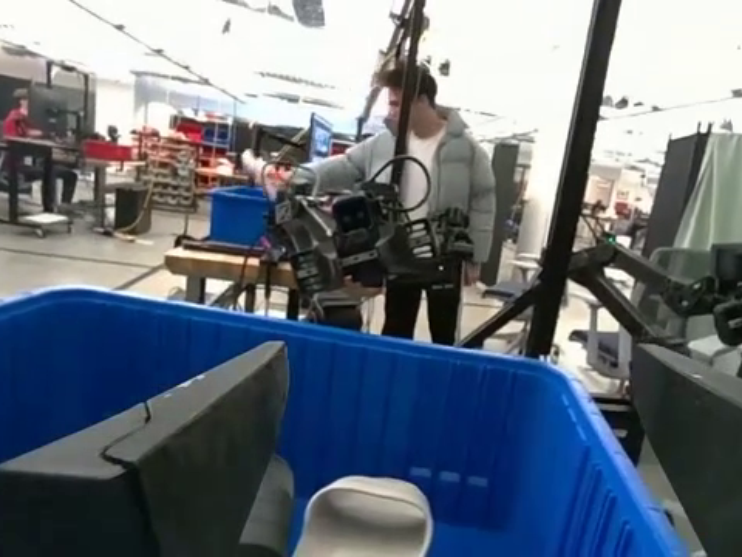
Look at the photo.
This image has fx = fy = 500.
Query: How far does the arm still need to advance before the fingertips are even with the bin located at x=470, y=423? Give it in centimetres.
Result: 35.0 centimetres
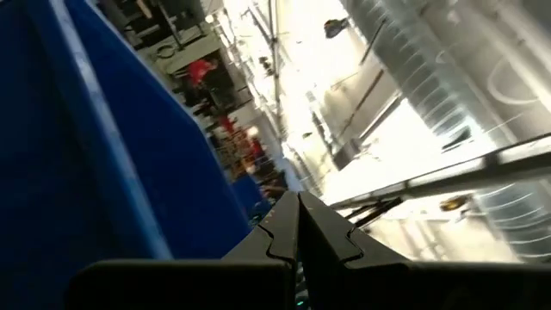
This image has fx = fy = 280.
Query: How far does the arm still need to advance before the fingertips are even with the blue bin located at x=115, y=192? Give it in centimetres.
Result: 4.9 centimetres
